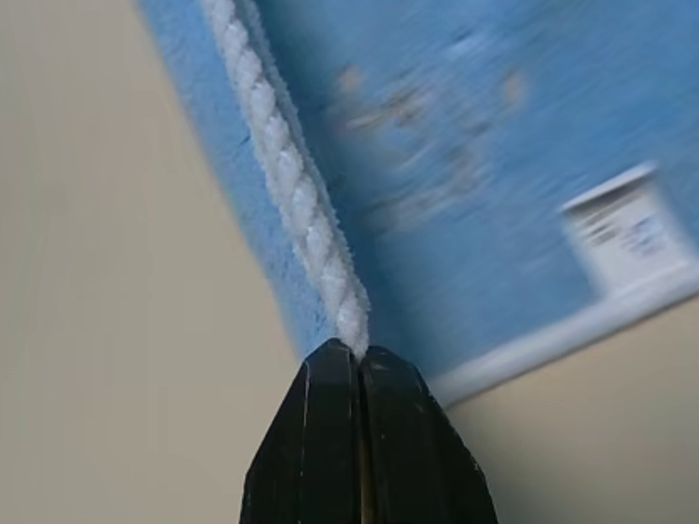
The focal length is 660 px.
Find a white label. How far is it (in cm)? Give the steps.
Location: (625, 237)
Endpoints: (604, 186), (647, 281)
Apparent size = sqrt((647 - 604)^2 + (281 - 186)^2) = 104 px
Real size ≈ 2.8 cm
Depth = focal length * real size / apparent size = 660 * 2.8 / 104 = 17.8 cm
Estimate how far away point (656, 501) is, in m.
0.173
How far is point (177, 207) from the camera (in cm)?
21.2
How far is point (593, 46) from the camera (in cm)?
18.5
